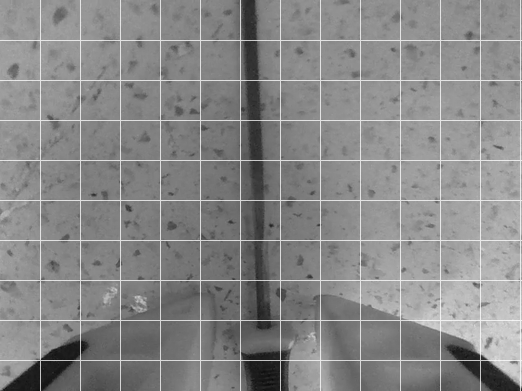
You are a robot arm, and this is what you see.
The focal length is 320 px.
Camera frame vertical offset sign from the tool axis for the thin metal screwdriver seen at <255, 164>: Up
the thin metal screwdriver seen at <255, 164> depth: 4 inches
